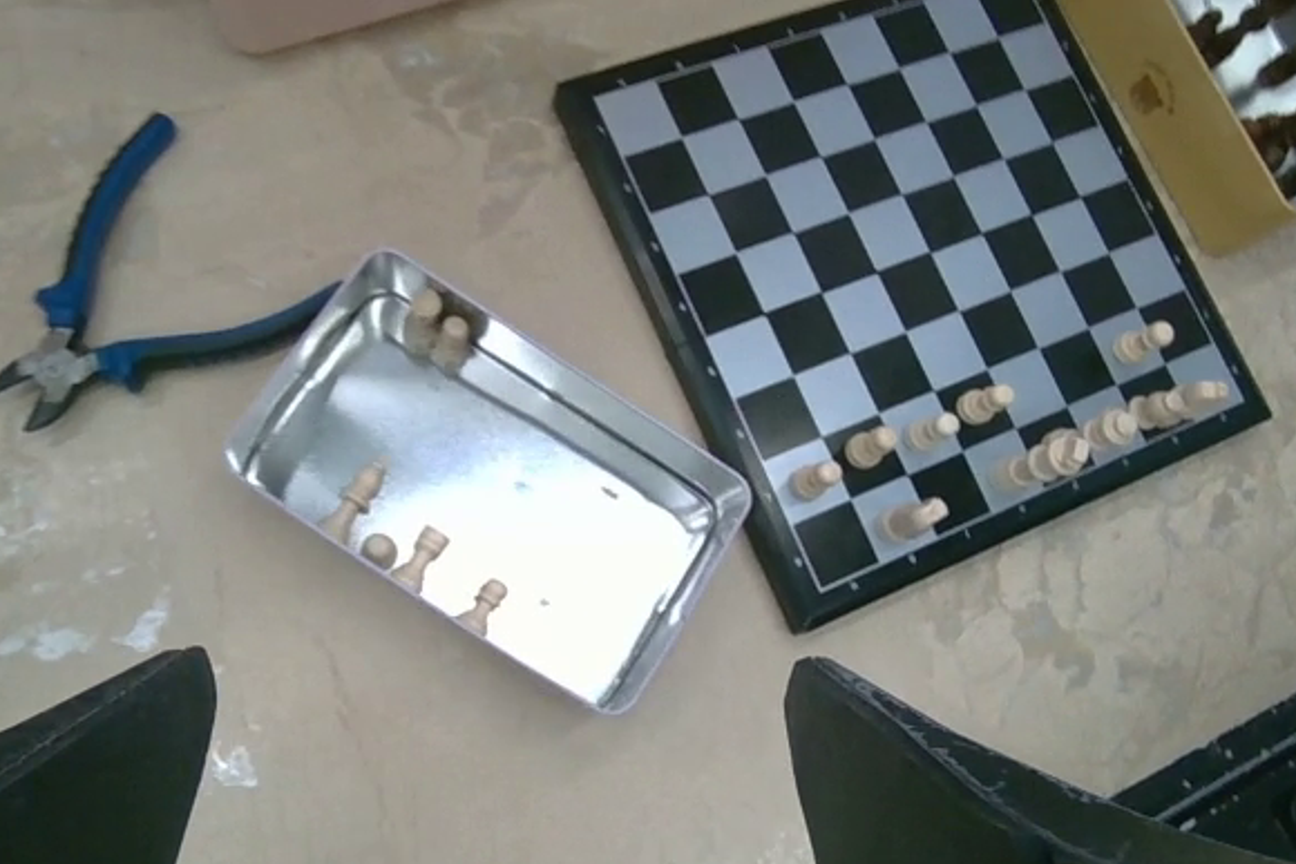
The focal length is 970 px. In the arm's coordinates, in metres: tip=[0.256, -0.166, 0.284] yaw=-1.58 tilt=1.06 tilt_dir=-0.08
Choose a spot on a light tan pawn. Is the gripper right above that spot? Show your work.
Light tan pawn: at (872, 443)
Going straight down, the gripper lands at: (441, 706)
Gap right in the picture ~ 0.187 m
Gap up in the picture ~ 0.116 m
Picture right, in the arm's axes = (cos(yaw), sin(yaw)) = (cos(-1.58), sin(-1.58)) = (-0.009, -1.000)
Picture up, in the arm's axes = (-sin(yaw), cos(yaw)) = (1.000, -0.009)
Move = gap right * picture right + gap up * picture up = 0.187 * (-0.009, -1.000) + 0.116 * (1.000, -0.009) = (0.114, -0.188) m
New position = tip + move = (0.256, -0.166) + (0.114, -0.188) = (0.370, -0.354) m
Length of the move = sqrt(0.114**2 + (-0.188)**2) = 0.220 m
Lined up (within 0.02 m)? 0.220 >= 0.02, so no
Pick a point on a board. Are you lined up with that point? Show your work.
Board: at (872, 190)
Going straight down, the gripper lands at: (441, 706)
Gap right in the picture ~ 0.204 m
Gap up in the picture ~ 0.252 m
Picture right, in the arm's axes = (cos(yaw), sin(yaw)) = (cos(-1.58), sin(-1.58)) = (-0.009, -1.000)
Picture up, in the arm's axes = (-sin(yaw), cos(yaw)) = (1.000, -0.009)
Move = gap right * picture right + gap up * picture up = 0.204 * (-0.009, -1.000) + 0.252 * (1.000, -0.009) = (0.250, -0.206) m
New position = tip + move = (0.256, -0.166) + (0.250, -0.206) = (0.506, -0.372) m
Length of the move = sqrt(0.250**2 + (-0.206)**2) = 0.324 m
Lined up (within 0.02 m)? 0.324 >= 0.02, so no
